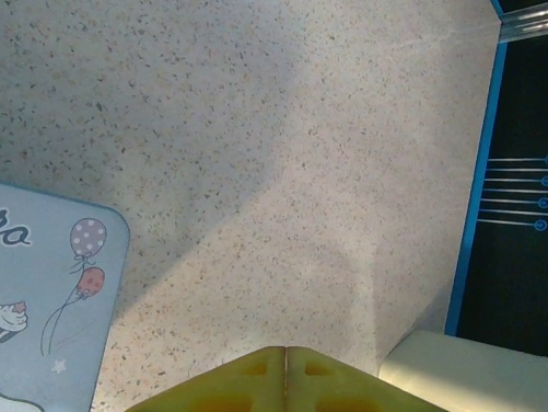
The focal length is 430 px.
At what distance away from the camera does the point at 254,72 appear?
344 millimetres

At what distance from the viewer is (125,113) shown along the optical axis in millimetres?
271

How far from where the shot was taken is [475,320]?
678 mm

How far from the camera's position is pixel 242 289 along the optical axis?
34.8 centimetres

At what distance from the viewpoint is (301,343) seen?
403mm

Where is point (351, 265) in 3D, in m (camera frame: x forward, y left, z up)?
(0.454, -0.083, -0.064)

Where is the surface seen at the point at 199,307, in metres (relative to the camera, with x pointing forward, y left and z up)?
(0.319, 0.056, -0.076)

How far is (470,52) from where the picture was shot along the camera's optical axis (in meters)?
0.64

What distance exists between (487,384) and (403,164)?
0.26 m

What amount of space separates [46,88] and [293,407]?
0.24 m

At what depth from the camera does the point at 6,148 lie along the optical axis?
0.742 ft

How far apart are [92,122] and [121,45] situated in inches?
2.07

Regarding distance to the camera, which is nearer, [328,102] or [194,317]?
[194,317]

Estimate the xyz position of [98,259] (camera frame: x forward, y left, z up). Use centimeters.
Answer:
(18.8, 7.7, -2.4)

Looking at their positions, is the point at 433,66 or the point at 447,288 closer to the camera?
the point at 433,66

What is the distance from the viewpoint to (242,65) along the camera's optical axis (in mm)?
335

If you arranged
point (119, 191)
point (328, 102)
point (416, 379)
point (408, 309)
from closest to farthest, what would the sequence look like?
point (119, 191)
point (328, 102)
point (416, 379)
point (408, 309)

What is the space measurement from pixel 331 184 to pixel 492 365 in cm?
27.2

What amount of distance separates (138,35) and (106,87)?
1.64 inches

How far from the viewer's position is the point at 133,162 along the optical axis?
27.7cm

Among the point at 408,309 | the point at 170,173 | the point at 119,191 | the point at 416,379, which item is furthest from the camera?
the point at 408,309

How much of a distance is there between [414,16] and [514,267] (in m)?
0.41
